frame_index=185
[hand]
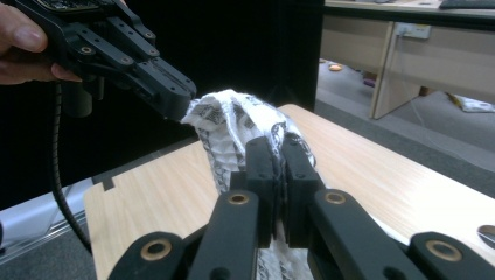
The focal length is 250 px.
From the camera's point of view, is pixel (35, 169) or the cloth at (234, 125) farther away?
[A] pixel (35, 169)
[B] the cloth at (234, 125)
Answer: A
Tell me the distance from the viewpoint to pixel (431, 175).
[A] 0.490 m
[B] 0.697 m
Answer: A
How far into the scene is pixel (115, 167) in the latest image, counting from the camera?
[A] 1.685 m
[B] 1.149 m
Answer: B
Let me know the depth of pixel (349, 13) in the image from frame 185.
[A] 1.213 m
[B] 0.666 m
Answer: A
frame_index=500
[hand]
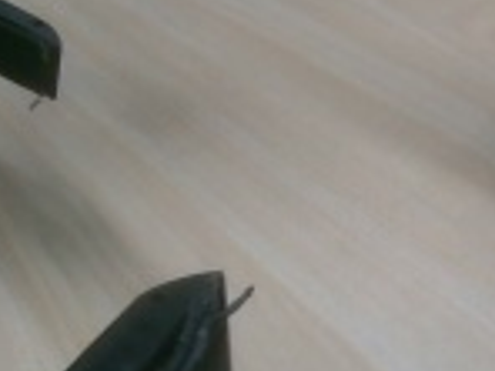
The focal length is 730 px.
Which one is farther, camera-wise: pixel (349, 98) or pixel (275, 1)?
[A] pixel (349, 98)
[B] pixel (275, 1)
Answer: B
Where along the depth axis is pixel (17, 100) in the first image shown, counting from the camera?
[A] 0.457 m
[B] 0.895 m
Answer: B
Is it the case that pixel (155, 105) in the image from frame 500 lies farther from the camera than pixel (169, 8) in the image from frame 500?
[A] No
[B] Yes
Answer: A
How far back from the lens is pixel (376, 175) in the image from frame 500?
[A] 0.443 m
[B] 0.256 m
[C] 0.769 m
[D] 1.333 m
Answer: B
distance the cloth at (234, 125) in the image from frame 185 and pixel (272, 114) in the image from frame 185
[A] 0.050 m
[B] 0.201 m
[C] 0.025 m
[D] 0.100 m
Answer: C
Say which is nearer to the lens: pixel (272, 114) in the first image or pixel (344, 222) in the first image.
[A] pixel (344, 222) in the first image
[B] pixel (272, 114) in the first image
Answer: A
